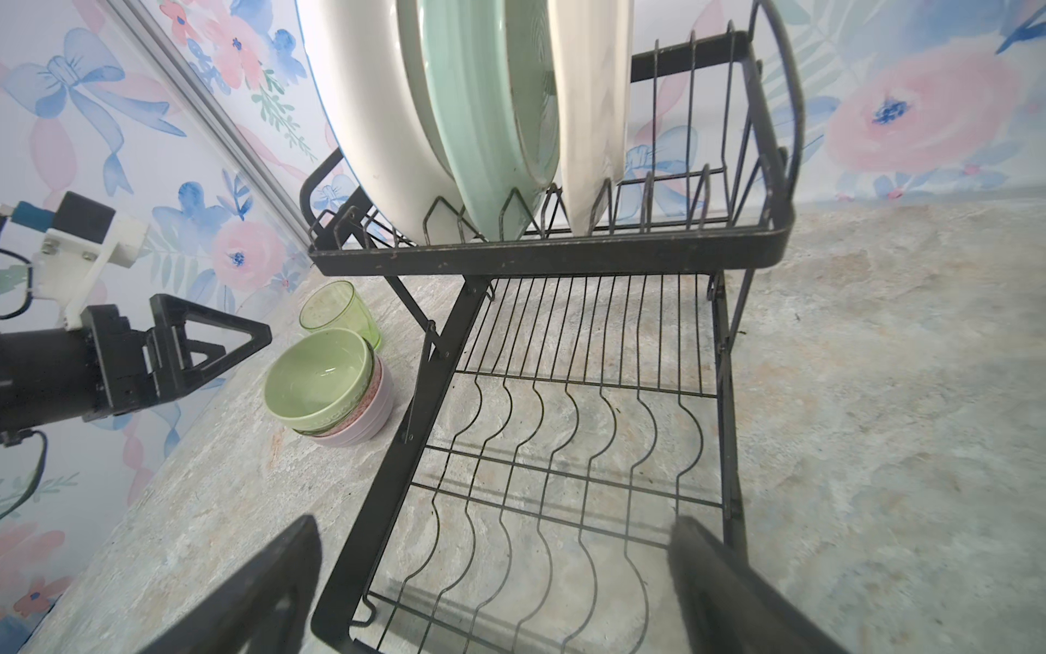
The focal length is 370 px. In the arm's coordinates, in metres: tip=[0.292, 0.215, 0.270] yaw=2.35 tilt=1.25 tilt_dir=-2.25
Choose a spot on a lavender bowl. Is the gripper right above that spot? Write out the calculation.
Lavender bowl: pixel (371, 424)
Going straight down, the gripper lands at: (599, 641)
Error right in the image ≈ -0.206 m
Error up in the image ≈ 0.180 m
Image right, in the arm's axes = (cos(yaw), sin(yaw)) = (cos(2.35), sin(2.35)) = (-0.703, 0.711)
Image up, in the arm's axes = (-sin(yaw), cos(yaw)) = (-0.711, -0.703)
Move = error right · image right + error up · image up = -0.206 · (-0.703, 0.711) + 0.180 · (-0.711, -0.703) = (0.017, -0.273) m
New position = tip + move = (0.292, 0.215) + (0.017, -0.273) = (0.309, -0.058) m
Length of the move = √(0.017² + (-0.273)²) = 0.274 m
Lined up (within 0.02 m)? 0.274 ≥ 0.02, so no
